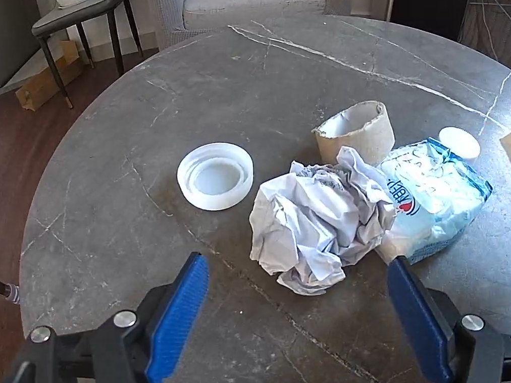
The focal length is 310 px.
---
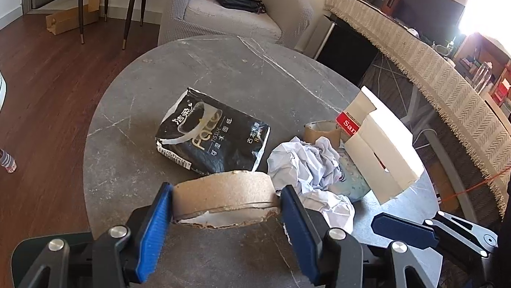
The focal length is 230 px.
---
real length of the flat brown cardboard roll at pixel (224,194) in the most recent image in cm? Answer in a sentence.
Lengthwise, the flat brown cardboard roll at pixel (224,194) in the most recent image comes in at around 5.2 centimetres.
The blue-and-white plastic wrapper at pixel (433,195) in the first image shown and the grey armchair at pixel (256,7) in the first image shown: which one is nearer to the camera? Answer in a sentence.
Out of the blue-and-white plastic wrapper at pixel (433,195) in the first image shown and the grey armchair at pixel (256,7) in the first image shown, closest to the camera is the blue-and-white plastic wrapper.
